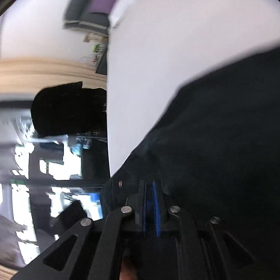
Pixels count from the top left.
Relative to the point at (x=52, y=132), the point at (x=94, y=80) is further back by 0.40 metres.
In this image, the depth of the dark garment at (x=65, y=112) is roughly 1.12 metres.
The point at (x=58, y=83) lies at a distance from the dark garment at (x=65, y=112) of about 0.49 metres.
